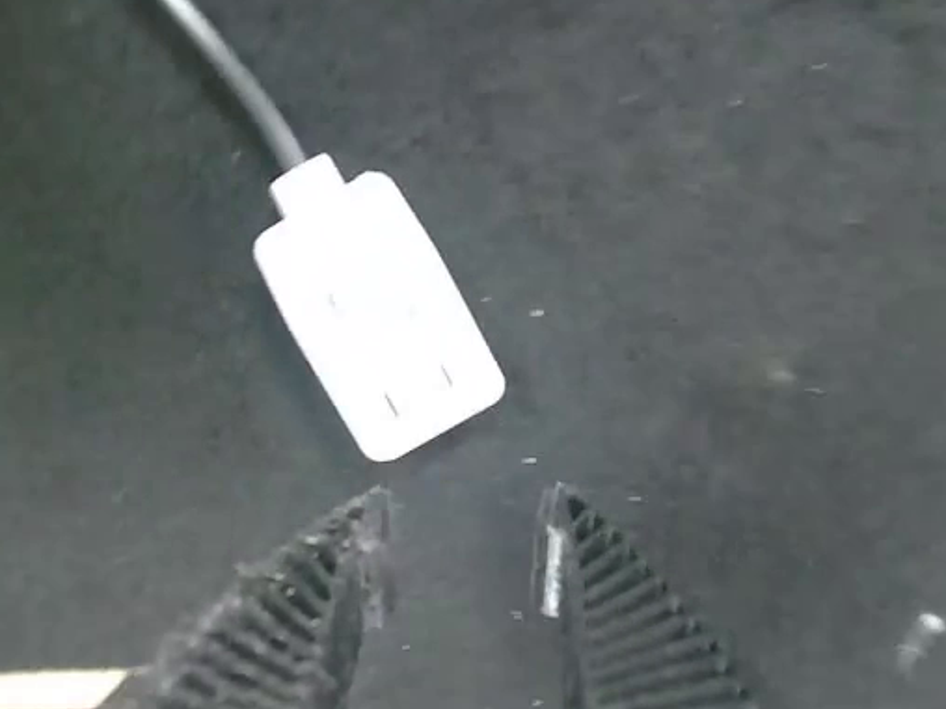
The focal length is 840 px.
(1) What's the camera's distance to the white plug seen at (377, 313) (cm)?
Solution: 16.7
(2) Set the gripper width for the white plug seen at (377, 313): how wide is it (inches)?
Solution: 1.3
